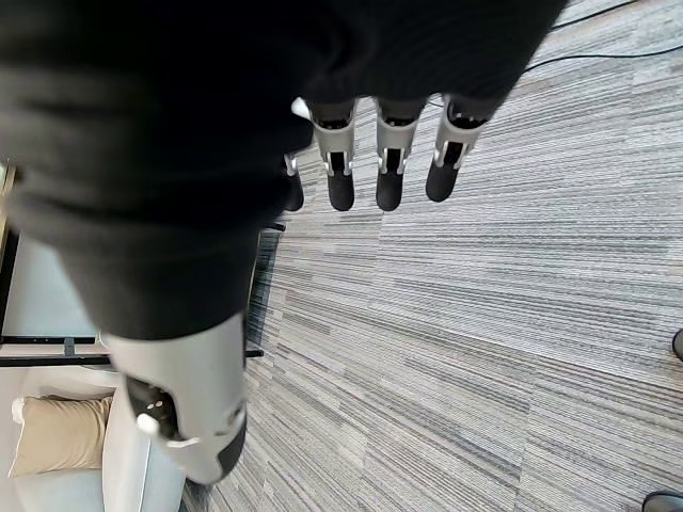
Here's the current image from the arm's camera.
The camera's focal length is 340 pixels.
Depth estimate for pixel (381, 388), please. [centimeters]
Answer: Estimated at 81.2 cm.
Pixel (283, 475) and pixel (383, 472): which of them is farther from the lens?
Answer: Pixel (283, 475).
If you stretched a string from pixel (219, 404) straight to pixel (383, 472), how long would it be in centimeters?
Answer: ~82.8 cm
